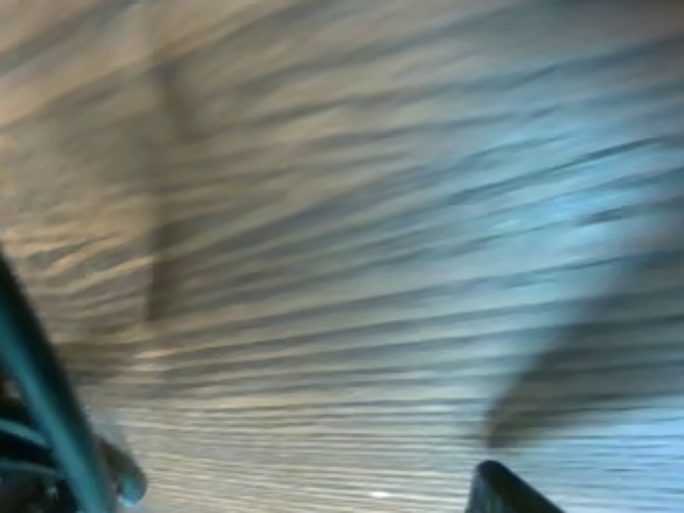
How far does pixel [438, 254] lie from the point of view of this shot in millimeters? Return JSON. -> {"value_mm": 77}
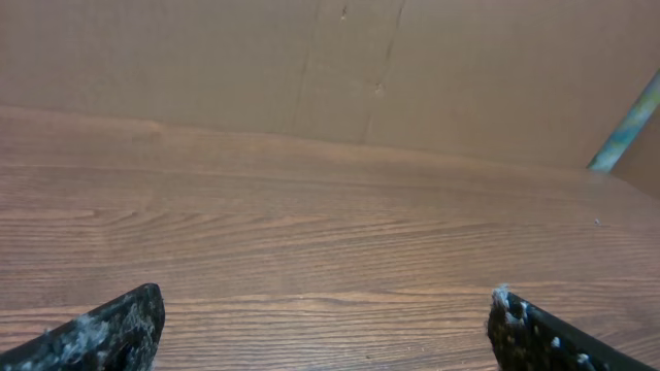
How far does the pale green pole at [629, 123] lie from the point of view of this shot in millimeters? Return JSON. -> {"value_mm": 859}
